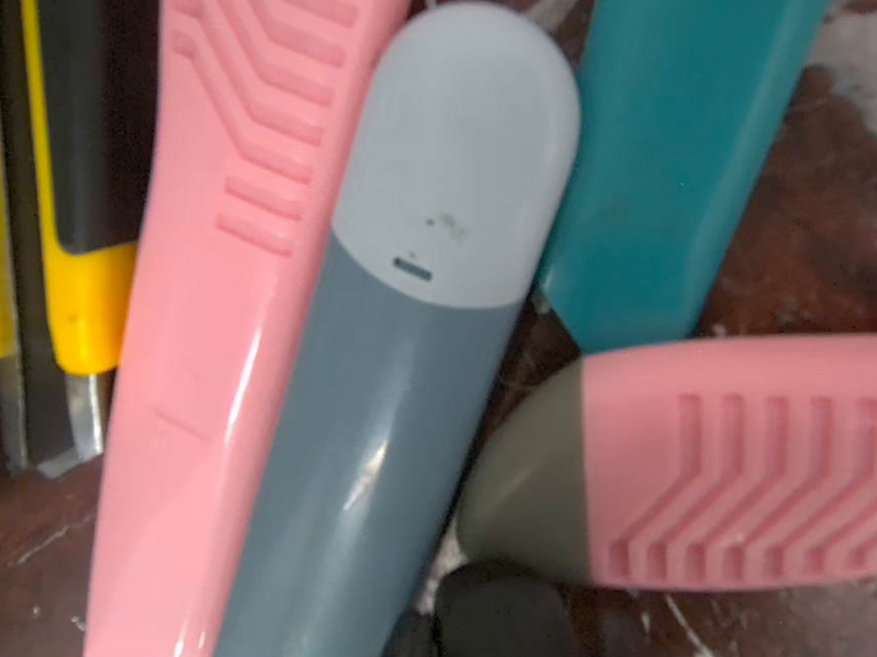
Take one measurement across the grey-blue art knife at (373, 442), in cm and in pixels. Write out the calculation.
Physical size ≈ 2.7 cm
Opposite edges: (279, 417), (462, 467)
Size in the image = √((462 - 279)² + (467 - 417)²) = 190 px
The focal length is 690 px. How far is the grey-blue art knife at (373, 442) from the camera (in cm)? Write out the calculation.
Distance from the camera = focal length × physical size / size in the image = 690 × 2.7 / 190 = 9.8 cm
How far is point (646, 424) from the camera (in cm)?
8.8
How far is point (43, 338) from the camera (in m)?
0.11
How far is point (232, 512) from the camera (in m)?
0.11
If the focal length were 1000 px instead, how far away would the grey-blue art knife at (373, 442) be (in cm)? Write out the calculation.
Distance from the camera = focal length × physical size / size in the image = 1000 × 2.7 / 190 = 14.2 cm
